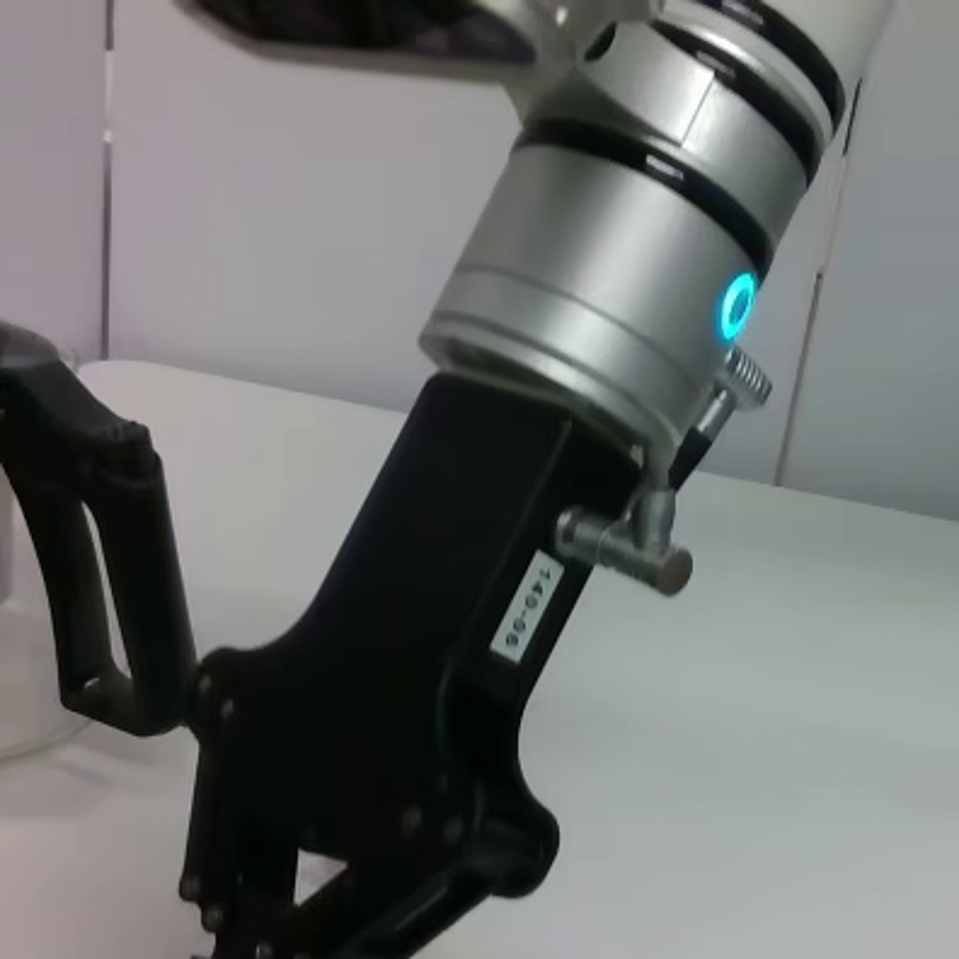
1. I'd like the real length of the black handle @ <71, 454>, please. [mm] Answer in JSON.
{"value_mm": 109}
